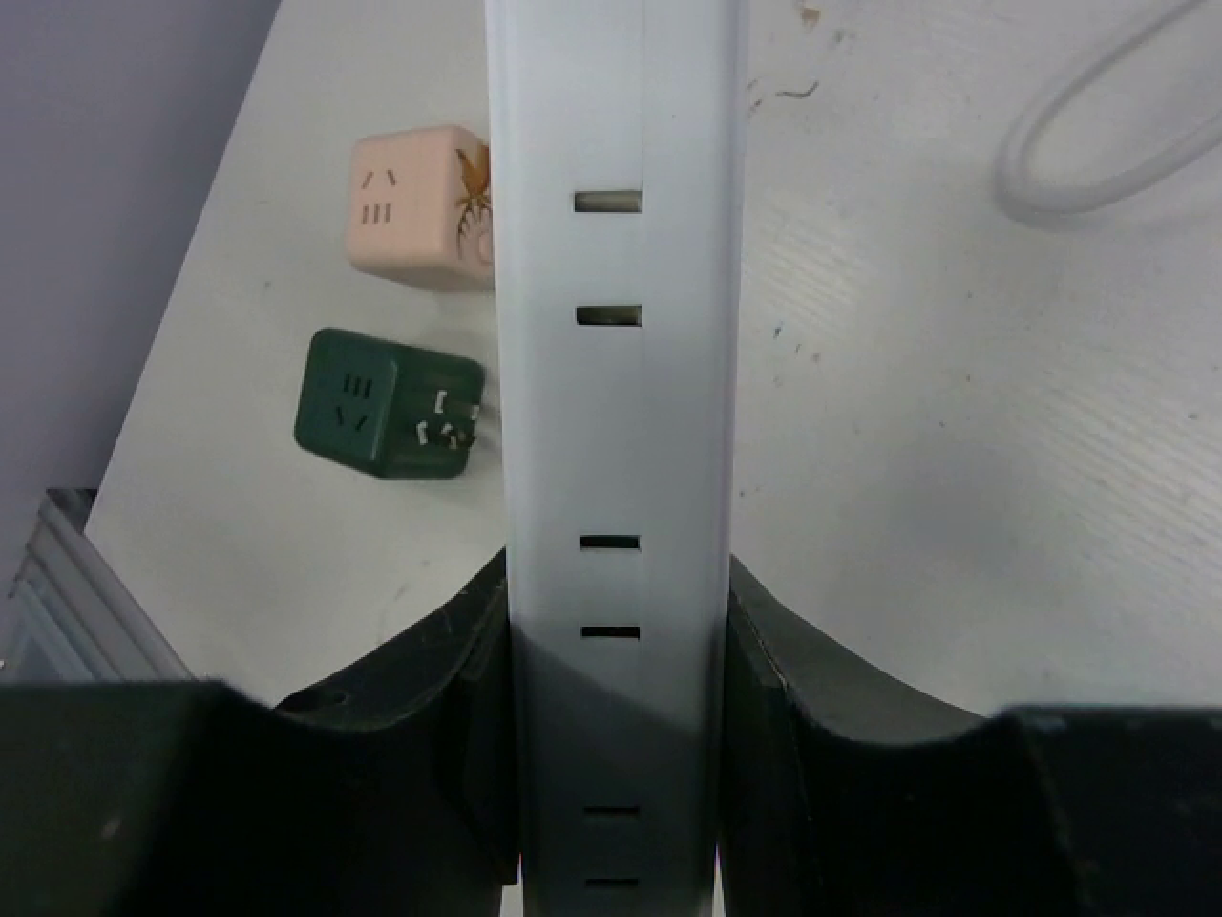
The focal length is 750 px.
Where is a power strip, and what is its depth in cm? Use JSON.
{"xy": [617, 96], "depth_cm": 8.4}
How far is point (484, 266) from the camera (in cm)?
31.4
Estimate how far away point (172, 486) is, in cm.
46.5
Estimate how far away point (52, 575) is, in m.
0.522
